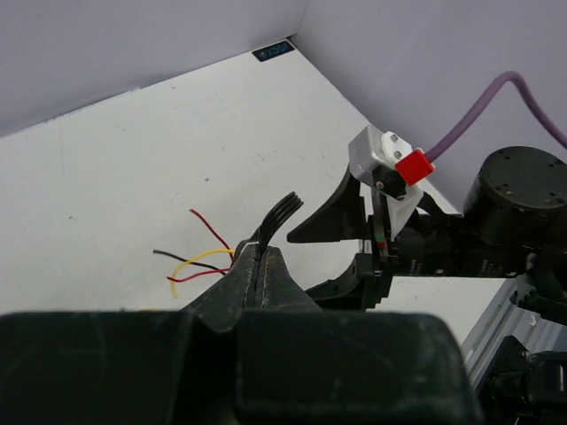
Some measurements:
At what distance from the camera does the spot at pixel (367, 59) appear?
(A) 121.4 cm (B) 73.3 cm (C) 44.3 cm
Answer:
(B)
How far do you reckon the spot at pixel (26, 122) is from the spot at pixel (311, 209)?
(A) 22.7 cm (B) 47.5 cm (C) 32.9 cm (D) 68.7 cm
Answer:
(B)
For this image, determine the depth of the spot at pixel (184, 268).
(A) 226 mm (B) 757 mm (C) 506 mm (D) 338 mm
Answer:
(C)
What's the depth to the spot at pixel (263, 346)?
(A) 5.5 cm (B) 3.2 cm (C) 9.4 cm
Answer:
(B)
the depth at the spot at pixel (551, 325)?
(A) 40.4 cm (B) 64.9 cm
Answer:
(B)
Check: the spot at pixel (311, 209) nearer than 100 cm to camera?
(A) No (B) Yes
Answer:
(B)
